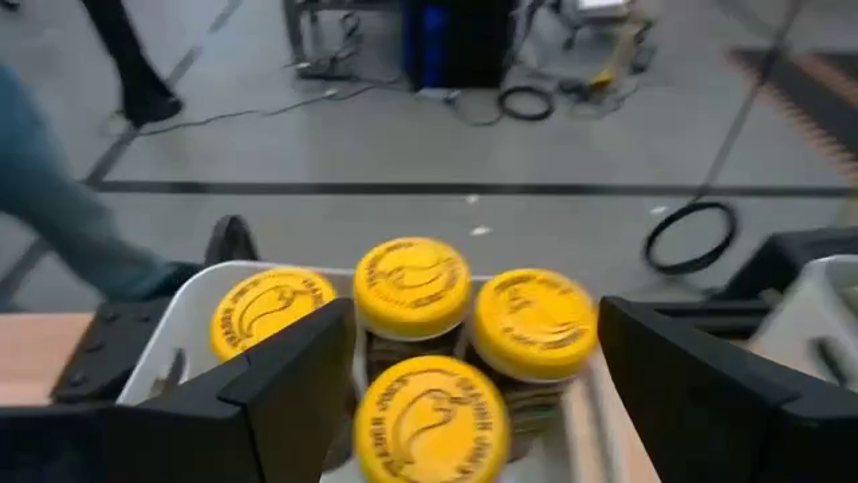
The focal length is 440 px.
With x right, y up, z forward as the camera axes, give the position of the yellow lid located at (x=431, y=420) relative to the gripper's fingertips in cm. (-1.1, -3.6, 2.7)
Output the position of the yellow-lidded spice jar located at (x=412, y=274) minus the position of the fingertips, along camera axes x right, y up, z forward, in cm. (-1.8, 0.7, 6.9)
